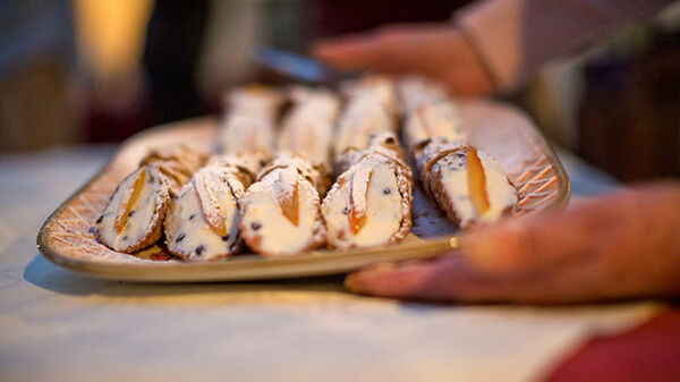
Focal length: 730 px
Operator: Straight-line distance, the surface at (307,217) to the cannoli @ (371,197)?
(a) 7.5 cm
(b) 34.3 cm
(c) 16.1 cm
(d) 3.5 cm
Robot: d
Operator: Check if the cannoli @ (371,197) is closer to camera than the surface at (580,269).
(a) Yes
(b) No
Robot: b
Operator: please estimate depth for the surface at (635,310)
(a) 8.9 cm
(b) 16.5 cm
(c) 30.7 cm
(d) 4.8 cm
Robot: c
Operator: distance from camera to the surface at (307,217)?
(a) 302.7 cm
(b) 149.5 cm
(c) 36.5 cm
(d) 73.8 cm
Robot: c
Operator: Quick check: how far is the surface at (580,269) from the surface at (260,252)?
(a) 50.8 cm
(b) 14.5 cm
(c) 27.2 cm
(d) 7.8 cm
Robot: b
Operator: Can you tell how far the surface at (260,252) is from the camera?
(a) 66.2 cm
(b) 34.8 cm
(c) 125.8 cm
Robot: b
